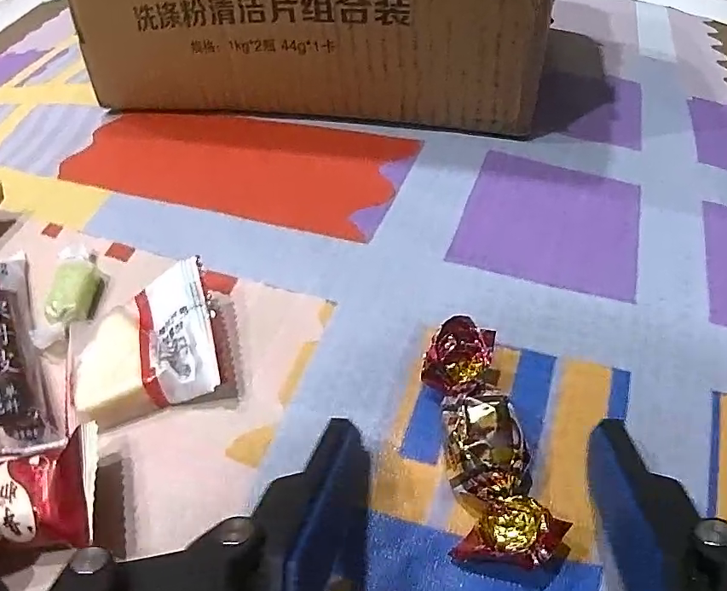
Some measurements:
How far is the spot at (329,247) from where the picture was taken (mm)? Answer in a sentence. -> The camera is separated from the spot at (329,247) by 177 millimeters.
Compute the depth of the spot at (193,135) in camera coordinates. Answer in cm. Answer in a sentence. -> The spot at (193,135) has a depth from the camera of 23.6 centimeters.
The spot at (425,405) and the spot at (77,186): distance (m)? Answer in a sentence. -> The distance of the spot at (425,405) from the spot at (77,186) is about 0.198 meters.
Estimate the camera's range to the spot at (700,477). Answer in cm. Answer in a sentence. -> In this image, the depth of the spot at (700,477) is roughly 10.9 centimeters.
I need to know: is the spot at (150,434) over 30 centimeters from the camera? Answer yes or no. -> no
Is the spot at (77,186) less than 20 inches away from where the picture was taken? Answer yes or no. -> yes
